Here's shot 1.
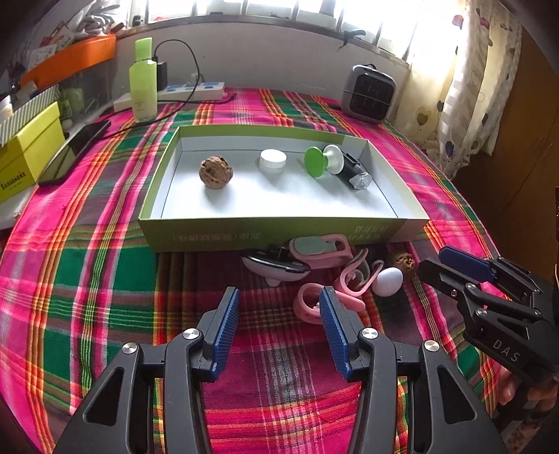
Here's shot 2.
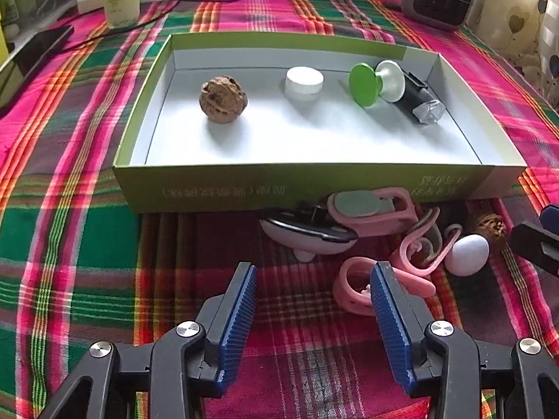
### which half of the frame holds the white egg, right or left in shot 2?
right

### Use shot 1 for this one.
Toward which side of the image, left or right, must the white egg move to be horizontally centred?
left

